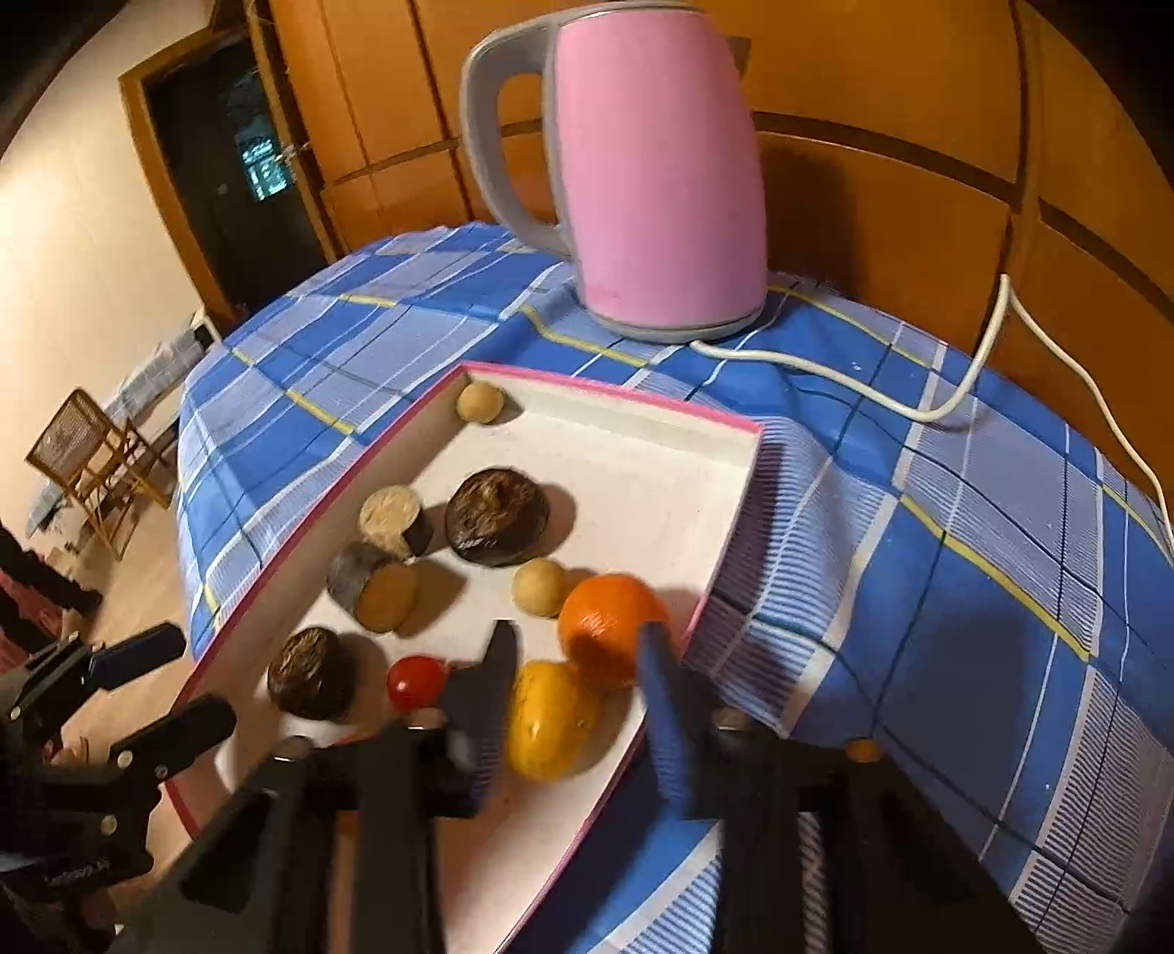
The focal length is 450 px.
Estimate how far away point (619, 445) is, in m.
0.24
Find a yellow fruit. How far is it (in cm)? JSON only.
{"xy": [546, 723], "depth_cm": 13.2}
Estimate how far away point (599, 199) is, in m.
0.23
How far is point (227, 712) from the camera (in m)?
0.11
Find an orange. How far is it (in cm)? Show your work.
Location: (602, 617)
Opposite edges: (581, 671), (635, 577)
Size in the image = √((635 − 581)² + (671 − 577)²) = 108 px
True size ≈ 3.7 cm
Distance = focal length × true size / size in the image = 450 × 3.7 / 108 = 15.4 cm
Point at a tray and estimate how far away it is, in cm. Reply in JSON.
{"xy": [624, 412], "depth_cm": 23.2}
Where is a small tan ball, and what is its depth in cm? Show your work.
Location: (538, 588)
Opposite edges: (531, 615), (548, 559)
Size in the image = √((548 − 531)² + (615 − 559)²) = 59 px
True size ≈ 2.3 cm
Distance = focal length × true size / size in the image = 450 × 2.3 / 59 = 17.5 cm
